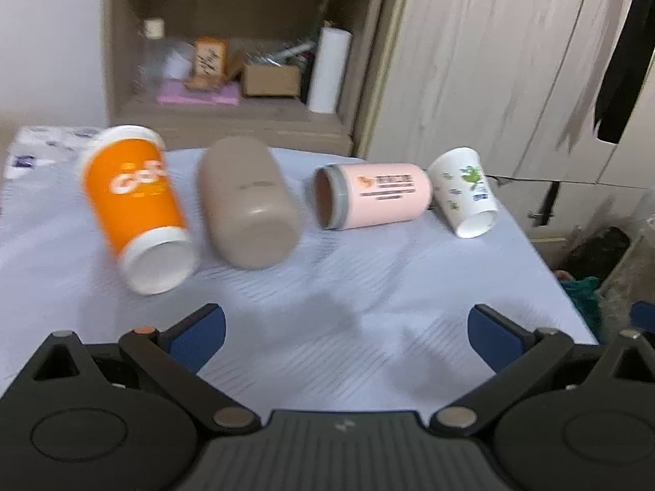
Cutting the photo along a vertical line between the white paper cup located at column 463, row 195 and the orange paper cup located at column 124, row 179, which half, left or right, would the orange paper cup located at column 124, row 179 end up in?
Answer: Left
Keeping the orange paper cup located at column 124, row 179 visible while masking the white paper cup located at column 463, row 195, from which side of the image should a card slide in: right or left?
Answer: Right
